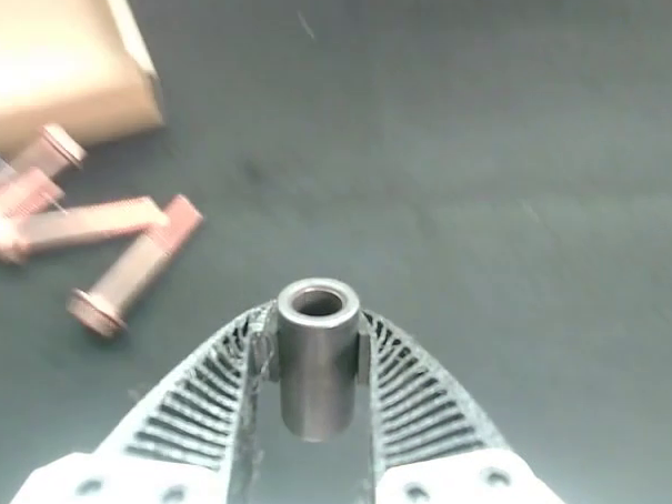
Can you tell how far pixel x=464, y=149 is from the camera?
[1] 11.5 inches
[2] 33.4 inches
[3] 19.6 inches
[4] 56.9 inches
[1] 11.5 inches
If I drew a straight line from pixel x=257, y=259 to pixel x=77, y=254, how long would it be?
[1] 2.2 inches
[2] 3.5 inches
[2] 3.5 inches
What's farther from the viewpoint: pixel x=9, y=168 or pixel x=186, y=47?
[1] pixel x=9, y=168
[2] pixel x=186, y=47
[2] pixel x=186, y=47
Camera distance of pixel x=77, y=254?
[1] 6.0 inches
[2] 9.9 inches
[2] 9.9 inches
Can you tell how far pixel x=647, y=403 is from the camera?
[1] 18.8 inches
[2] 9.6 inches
[2] 9.6 inches
